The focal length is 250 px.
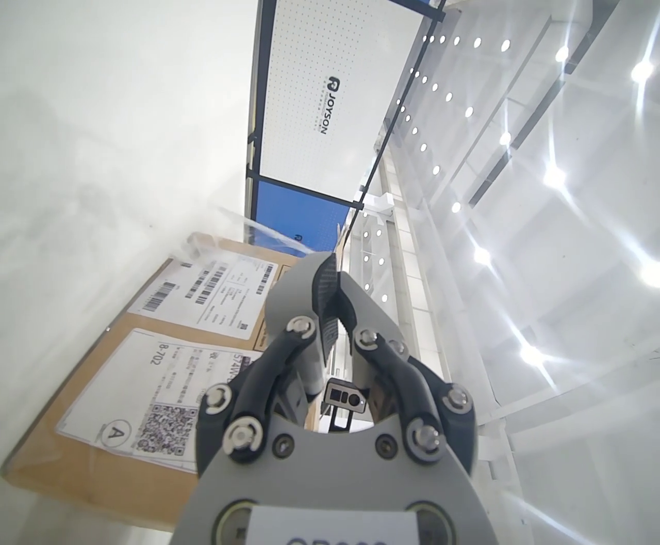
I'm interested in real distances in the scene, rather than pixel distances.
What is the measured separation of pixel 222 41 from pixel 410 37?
77.95 inches

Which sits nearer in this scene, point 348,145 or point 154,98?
point 154,98

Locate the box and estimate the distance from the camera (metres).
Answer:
[153,361], 0.162 metres

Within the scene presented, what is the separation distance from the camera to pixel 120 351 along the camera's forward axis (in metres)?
0.160

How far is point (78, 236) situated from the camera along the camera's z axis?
13.3 cm

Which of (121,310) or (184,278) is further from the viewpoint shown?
(184,278)

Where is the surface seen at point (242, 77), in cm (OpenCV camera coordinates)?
(-11.6, -23.8, 28.8)

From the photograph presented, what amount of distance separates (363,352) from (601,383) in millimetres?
5098

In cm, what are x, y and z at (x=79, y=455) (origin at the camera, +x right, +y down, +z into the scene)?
(-13.5, 9.6, 11.5)

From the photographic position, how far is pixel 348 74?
1725 millimetres

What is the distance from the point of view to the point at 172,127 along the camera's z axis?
0.192 metres

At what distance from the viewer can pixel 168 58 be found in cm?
16.3

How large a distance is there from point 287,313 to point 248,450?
4.9 centimetres

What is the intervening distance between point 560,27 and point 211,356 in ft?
23.278

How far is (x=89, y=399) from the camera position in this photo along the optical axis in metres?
0.135

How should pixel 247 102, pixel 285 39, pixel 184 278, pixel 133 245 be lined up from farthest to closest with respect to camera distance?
1. pixel 285 39
2. pixel 247 102
3. pixel 184 278
4. pixel 133 245

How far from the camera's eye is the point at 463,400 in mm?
69

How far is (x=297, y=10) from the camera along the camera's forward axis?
1.490 metres
